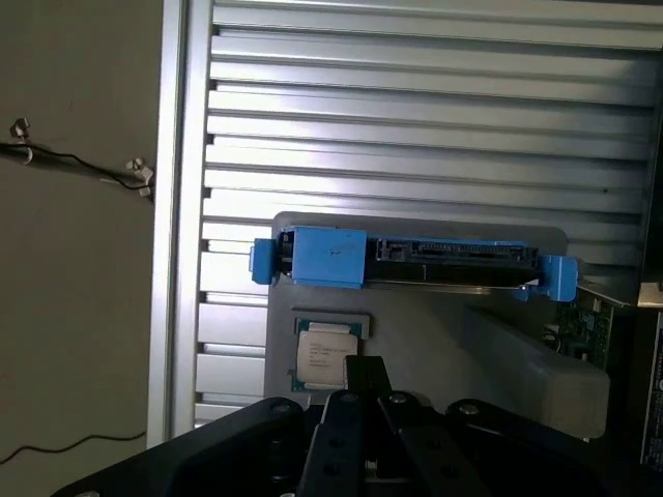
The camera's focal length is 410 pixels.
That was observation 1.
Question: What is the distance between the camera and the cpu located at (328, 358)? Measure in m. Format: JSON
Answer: {"value_m": 0.285}

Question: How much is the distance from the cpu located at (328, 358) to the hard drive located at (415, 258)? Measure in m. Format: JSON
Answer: {"value_m": 0.157}

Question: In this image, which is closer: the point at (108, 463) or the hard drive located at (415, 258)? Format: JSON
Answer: {"value": "hard drive located at (415, 258)"}

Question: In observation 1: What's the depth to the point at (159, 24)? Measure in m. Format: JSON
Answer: {"value_m": 1.089}

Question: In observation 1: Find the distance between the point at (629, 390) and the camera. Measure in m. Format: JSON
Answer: {"value_m": 0.290}

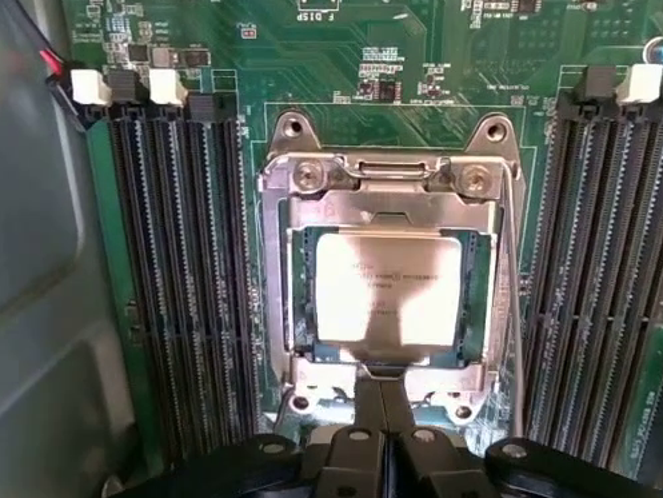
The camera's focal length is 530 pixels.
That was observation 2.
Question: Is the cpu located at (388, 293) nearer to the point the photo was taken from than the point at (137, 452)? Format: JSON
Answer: {"value": true}

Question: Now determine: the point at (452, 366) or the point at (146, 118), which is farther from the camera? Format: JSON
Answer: {"value": "point at (452, 366)"}

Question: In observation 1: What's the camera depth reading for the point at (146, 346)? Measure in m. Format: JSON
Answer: {"value_m": 1.136}

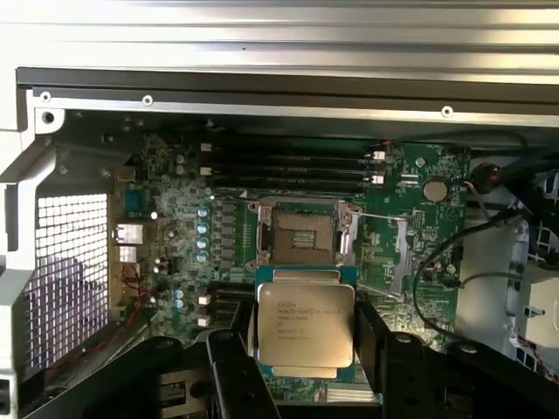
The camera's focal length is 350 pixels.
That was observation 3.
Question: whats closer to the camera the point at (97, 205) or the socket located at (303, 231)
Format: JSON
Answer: {"value": "point at (97, 205)"}

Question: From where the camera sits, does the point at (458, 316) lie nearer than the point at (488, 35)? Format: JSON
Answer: {"value": false}

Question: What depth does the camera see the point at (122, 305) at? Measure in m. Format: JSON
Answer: {"value_m": 0.310}

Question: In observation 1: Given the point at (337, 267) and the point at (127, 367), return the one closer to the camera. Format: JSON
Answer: {"value": "point at (337, 267)"}

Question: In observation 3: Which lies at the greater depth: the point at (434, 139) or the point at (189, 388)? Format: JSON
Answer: {"value": "point at (434, 139)"}

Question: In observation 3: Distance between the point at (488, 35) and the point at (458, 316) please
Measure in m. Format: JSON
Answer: {"value_m": 0.266}

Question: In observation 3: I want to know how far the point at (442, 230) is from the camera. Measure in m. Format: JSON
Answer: {"value_m": 0.311}

